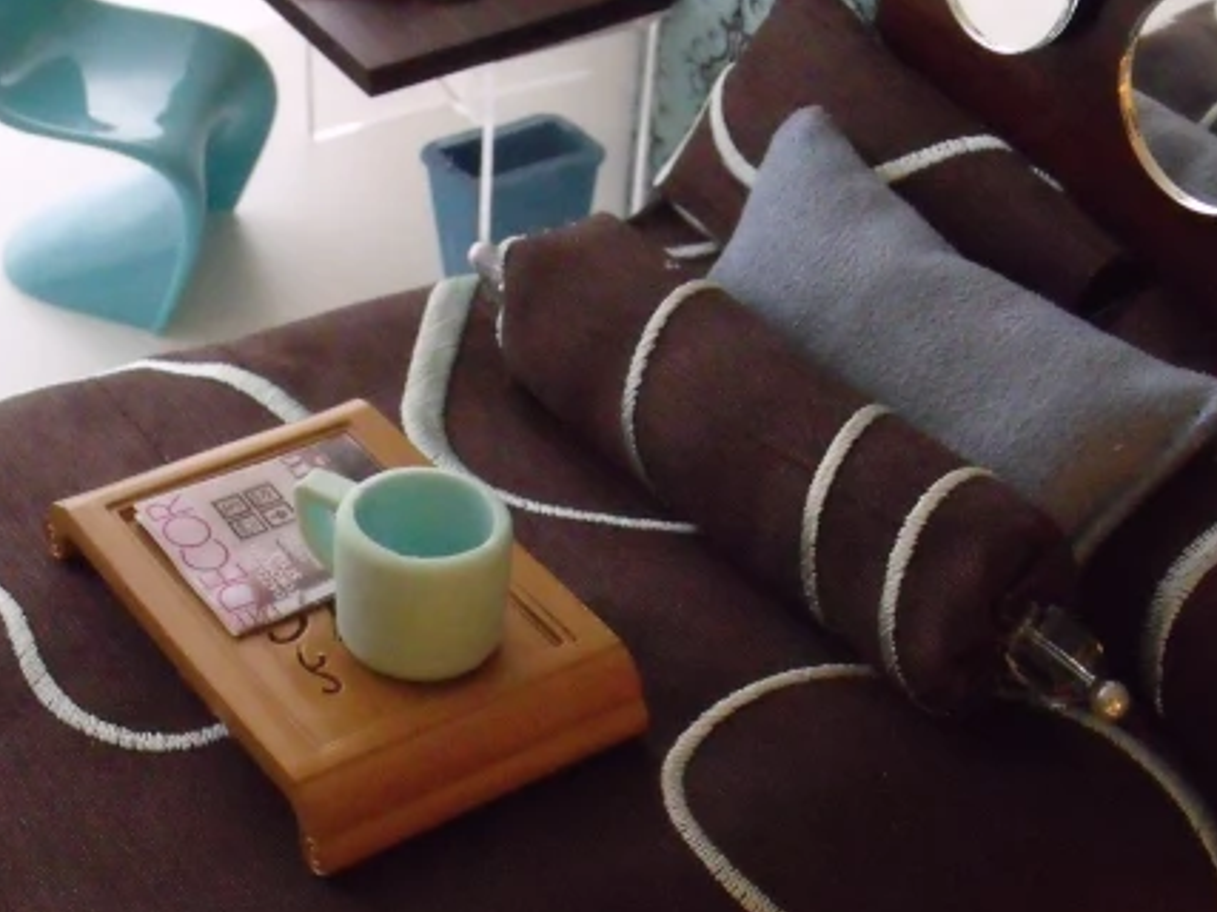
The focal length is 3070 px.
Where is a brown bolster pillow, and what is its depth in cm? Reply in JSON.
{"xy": [779, 460], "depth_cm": 34.7}
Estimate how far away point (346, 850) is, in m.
0.32
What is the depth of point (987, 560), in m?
0.33
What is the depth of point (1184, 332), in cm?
35.9
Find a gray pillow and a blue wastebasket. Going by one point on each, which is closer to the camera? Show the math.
Gray pillow: pixel (959, 337), depth: about 35.2 cm
Blue wastebasket: pixel (520, 180), depth: about 48.2 cm
Depths: 35.2 < 48.2
Closer: gray pillow
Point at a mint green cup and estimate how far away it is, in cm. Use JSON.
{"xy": [411, 565], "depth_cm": 31.6}
